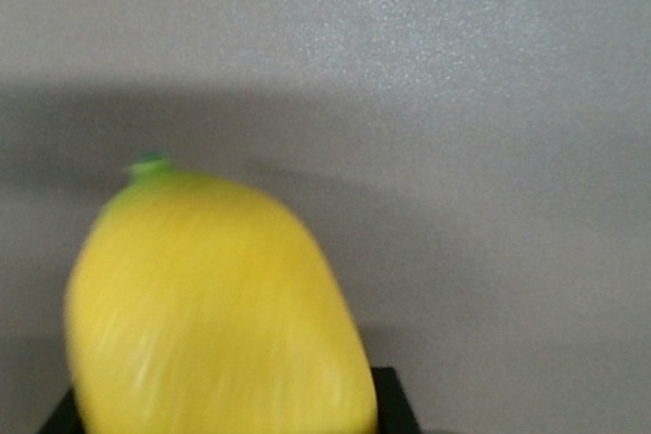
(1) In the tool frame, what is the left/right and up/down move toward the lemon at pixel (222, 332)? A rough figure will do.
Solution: 0.00 m left and 0.04 m up should do it.
